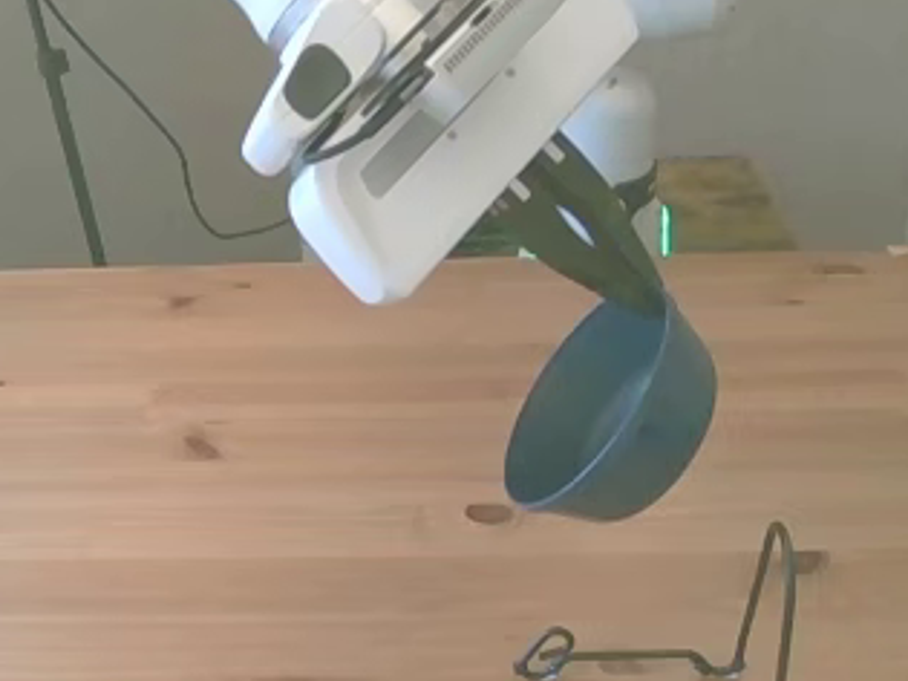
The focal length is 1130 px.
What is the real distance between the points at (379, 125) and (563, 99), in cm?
9.6
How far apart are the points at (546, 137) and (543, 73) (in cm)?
3.0
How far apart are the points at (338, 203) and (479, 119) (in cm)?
8.3
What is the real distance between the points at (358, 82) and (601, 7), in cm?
14.1
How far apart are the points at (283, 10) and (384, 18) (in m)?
0.049
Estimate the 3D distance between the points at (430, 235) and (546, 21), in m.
0.124
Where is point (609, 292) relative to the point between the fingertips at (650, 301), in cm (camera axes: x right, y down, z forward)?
-2.1, -0.4, -0.3
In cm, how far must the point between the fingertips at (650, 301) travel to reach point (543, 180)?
8.3
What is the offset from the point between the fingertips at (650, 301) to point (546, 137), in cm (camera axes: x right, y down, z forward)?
-5.4, -7.8, -2.0
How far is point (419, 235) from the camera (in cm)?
50.7
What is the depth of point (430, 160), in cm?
51.4
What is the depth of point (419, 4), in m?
0.493
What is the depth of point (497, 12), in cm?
53.4
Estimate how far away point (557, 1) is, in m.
0.546
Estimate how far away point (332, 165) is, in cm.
49.1
